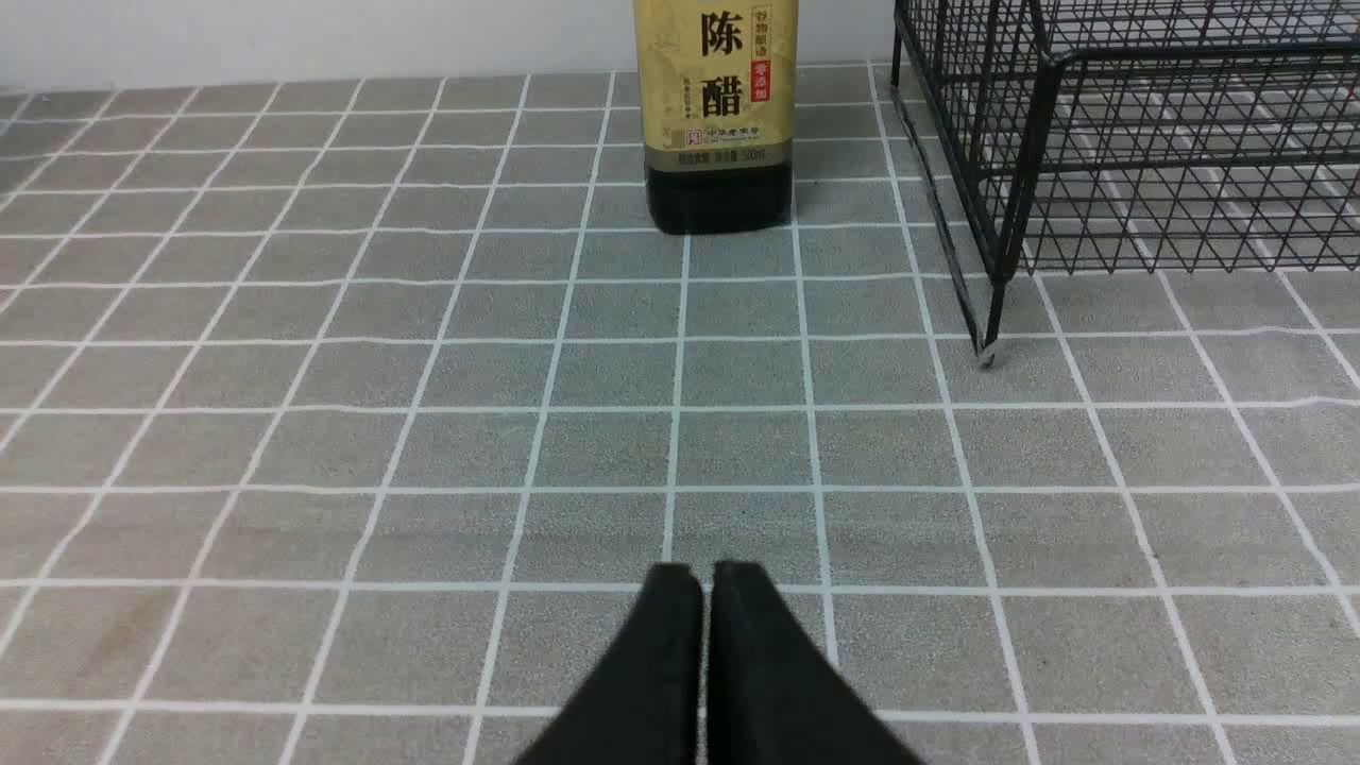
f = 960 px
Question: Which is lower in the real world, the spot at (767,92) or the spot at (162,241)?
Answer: The spot at (162,241)

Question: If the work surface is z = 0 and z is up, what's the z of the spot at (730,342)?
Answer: Approx. 0.0 centimeters

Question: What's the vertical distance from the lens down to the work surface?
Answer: Approx. 23.5 centimeters

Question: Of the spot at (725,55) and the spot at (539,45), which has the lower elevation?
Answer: The spot at (539,45)

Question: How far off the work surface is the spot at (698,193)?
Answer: Approx. 2.3 centimeters

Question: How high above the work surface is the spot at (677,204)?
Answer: Approx. 1.7 centimeters

